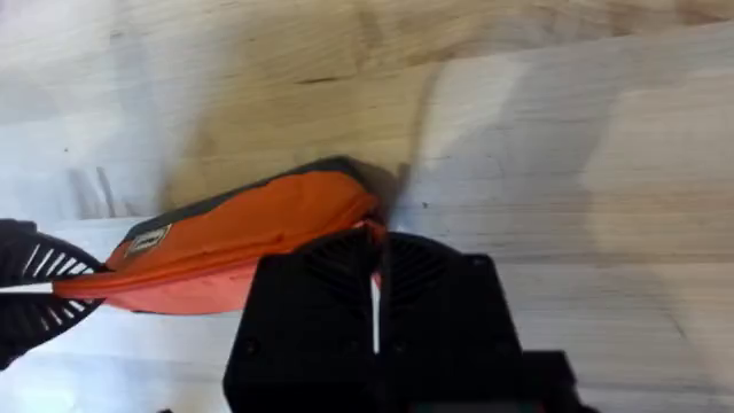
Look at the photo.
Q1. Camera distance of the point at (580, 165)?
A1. 267 mm

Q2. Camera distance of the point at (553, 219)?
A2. 278 mm

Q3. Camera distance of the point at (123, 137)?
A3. 357 mm

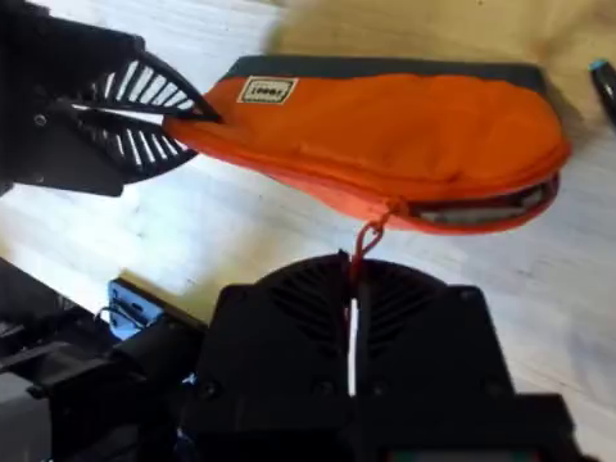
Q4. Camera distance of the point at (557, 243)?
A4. 269 mm

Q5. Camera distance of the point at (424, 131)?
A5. 219 mm

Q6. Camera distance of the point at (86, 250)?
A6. 538 mm

